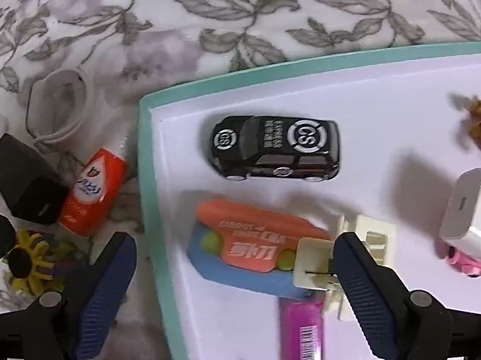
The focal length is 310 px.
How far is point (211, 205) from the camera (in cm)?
15.3
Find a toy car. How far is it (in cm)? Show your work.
Pixel: (249, 146)
Edges: (210, 147), (339, 149)
Span in pixels = √((339 − 210)² + (149 − 147)²) = 129 px
Physical span ≈ 6.8 cm
Depth = focal length × physical span / span in pixels = 310 × 6.8 / 129 = 16.3 cm
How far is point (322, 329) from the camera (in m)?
0.140
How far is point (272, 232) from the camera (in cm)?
14.5
